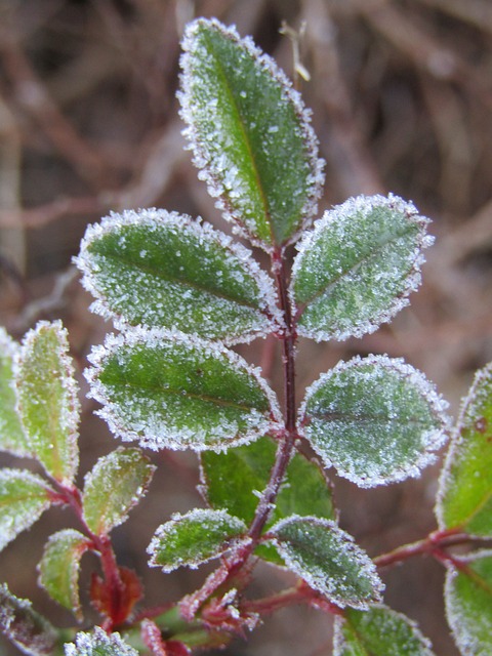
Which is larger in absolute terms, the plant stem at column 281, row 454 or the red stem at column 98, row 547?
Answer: The plant stem
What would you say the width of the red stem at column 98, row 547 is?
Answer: Around 0.2 centimetres
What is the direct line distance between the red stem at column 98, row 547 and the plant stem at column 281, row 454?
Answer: Around 2.5 centimetres
